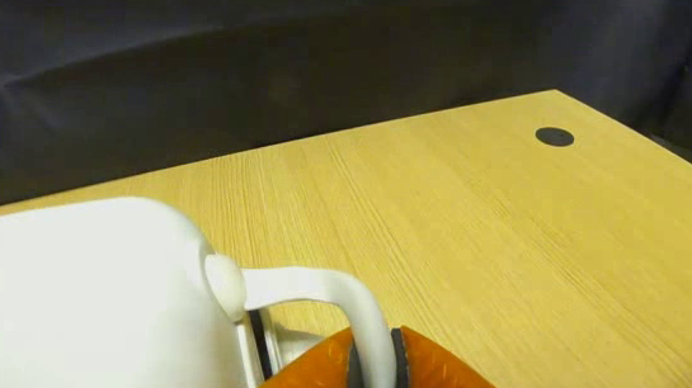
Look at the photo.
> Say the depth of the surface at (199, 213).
0.42 m
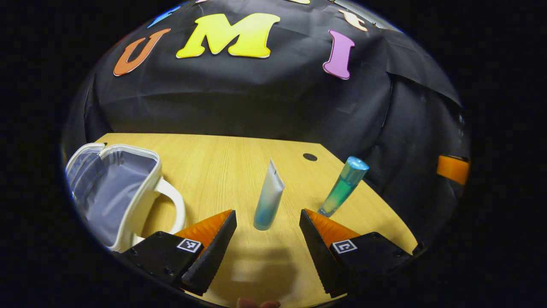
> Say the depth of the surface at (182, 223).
0.13 m
